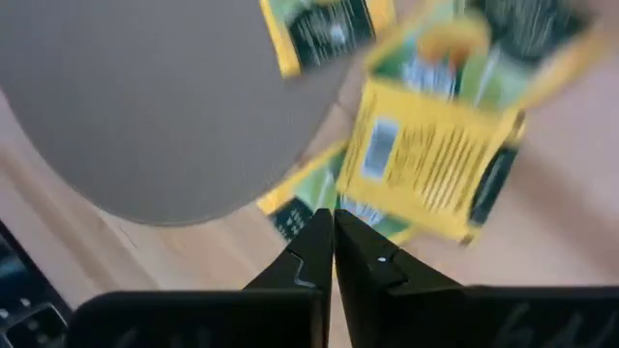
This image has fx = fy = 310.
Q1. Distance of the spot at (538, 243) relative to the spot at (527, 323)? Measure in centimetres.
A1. about 14.1 centimetres

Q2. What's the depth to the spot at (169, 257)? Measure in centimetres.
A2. about 25.7 centimetres

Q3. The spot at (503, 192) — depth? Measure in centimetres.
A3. about 14.9 centimetres

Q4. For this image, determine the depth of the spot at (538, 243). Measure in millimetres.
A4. about 147 millimetres

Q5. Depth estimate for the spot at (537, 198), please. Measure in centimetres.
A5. about 14.4 centimetres

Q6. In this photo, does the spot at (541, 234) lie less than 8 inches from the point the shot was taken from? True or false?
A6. true

